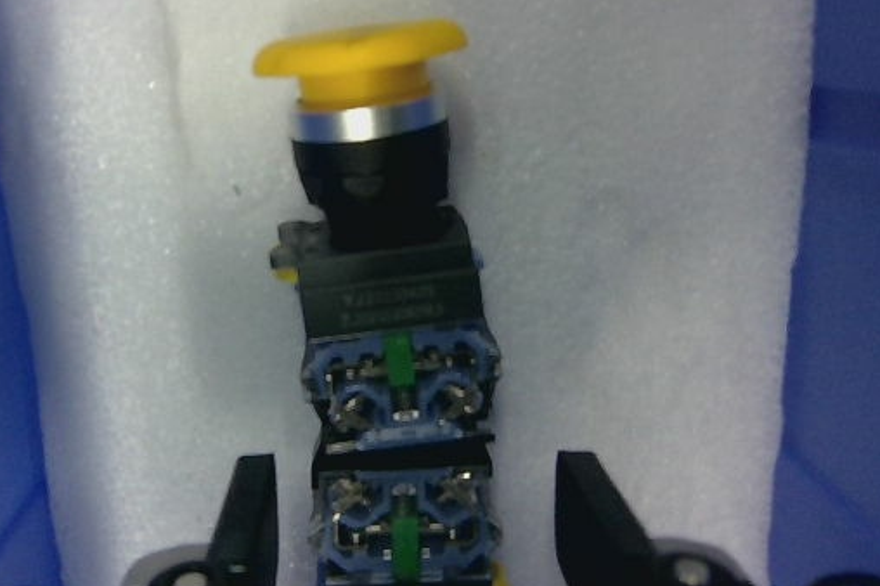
Query: Please say if the yellow button at x=355, y=66 is on the left or right of the tool.
Result: Left.
Query: State the up/down offset of the yellow button at x=355, y=66 from the gripper's pointing line in the gripper's frame.
Result: 0.08 m up.
